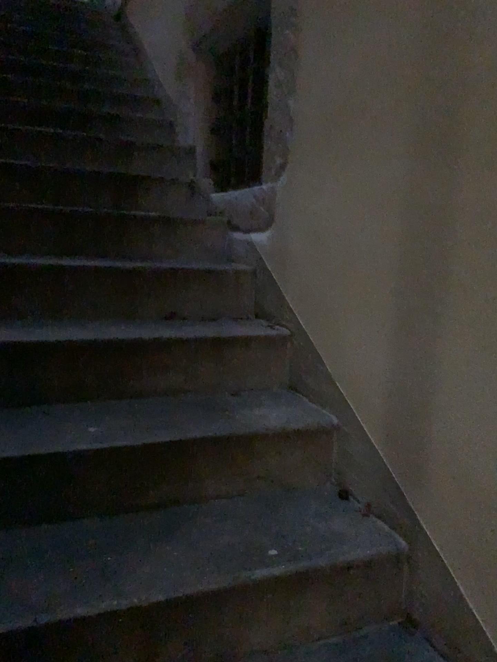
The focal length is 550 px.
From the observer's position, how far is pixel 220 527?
1252 mm

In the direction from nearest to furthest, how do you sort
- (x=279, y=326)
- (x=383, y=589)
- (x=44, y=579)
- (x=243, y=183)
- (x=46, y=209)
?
(x=44, y=579) → (x=383, y=589) → (x=279, y=326) → (x=46, y=209) → (x=243, y=183)

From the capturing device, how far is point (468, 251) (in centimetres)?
103

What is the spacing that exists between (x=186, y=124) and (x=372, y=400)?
7.11 ft

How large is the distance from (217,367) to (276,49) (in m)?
1.11

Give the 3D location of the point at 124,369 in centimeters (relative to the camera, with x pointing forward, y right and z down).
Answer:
(158, -35, 13)

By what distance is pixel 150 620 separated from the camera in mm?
1014

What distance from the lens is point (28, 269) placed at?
5.75 ft

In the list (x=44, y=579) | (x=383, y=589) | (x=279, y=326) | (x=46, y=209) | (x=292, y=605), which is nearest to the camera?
(x=44, y=579)

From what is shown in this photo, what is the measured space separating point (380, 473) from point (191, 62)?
2464 millimetres

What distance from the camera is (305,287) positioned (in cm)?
167

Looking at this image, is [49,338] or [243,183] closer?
[49,338]

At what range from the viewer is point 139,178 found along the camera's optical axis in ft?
8.11

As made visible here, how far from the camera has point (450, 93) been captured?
1.07 metres

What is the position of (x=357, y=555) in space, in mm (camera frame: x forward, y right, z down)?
(1188, 236, 500)

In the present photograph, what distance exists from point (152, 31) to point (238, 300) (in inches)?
90.0

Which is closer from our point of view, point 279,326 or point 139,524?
point 139,524

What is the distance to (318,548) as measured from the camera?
1190 mm

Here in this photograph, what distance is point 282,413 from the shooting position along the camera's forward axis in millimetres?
1523

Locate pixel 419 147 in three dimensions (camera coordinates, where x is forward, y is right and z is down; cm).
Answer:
(116, 36, -37)

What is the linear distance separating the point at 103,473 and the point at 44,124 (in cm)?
207

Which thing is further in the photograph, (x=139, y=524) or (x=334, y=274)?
(x=334, y=274)

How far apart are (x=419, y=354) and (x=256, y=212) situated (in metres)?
1.06
